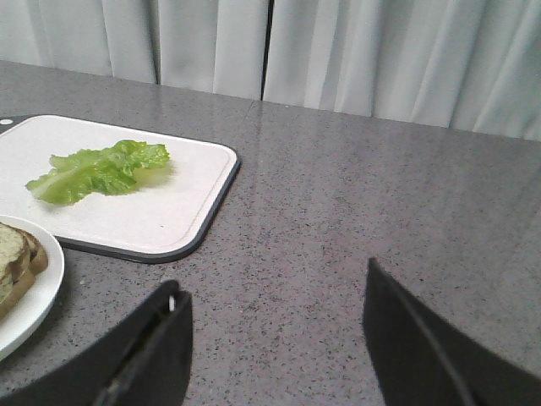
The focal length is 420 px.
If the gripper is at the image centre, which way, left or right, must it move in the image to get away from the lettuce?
right

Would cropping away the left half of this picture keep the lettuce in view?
no

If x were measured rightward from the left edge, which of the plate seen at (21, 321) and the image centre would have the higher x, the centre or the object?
the centre

